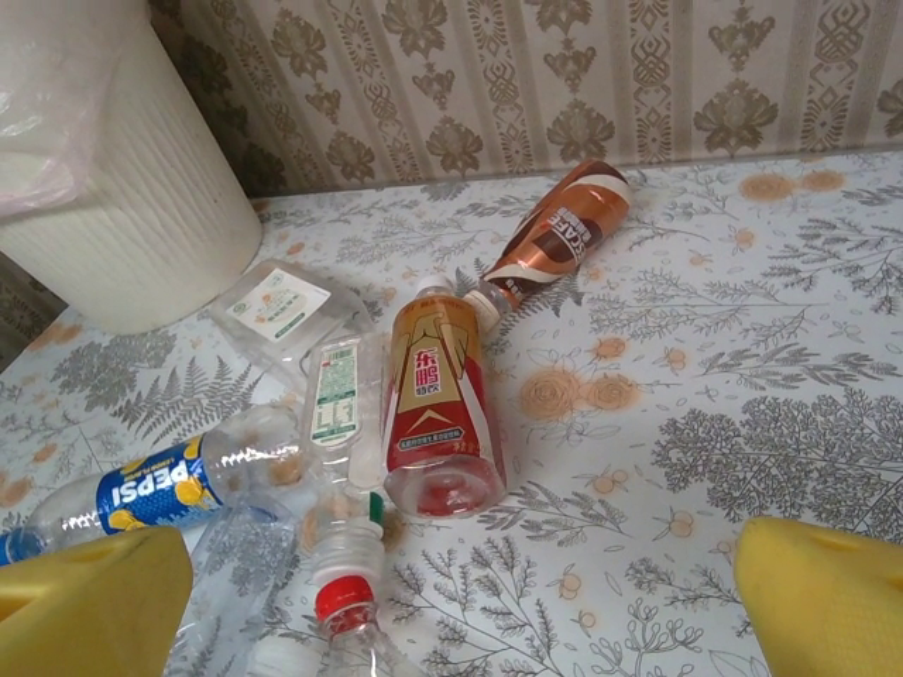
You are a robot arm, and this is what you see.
<question>Approach-axis distance from fingertips to the blue-labelled bottle seen at (251, 452), please. Use a full sentence.</question>
<answer>The approach depth from the fingertips to the blue-labelled bottle seen at (251, 452) is about 22.1cm.</answer>
<question>How much more forward travel do the fingers need to be level with the red-labelled bottle seen at (443, 450)? Use a full sentence.</question>
<answer>Counting only the direction the gripper points, the red-labelled bottle seen at (443, 450) is ahead of the jaw tips by 17.4cm.</answer>
<question>How big is the sideways gap from the hand to the red-labelled bottle seen at (443, 450), and which way? Use a full sentence.</question>
<answer>With respect to the gripper tips, the lateral displacement of the red-labelled bottle seen at (443, 450) is 0.6cm to the left.</answer>
<question>What side-to-side motion aligns the claw with the blue-labelled bottle seen at (251, 452)? Use a full sentence.</question>
<answer>For the fingers to line up with the blue-labelled bottle seen at (251, 452), the hand should shift 13.1cm to the left.</answer>
